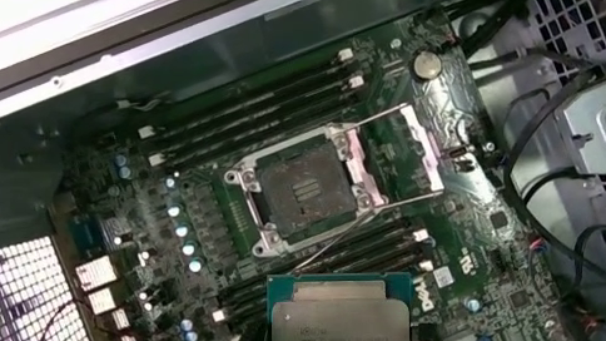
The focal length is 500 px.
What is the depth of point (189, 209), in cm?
35.3
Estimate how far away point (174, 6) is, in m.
0.208
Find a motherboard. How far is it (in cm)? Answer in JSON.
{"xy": [342, 159], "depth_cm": 35.5}
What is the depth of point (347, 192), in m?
0.354
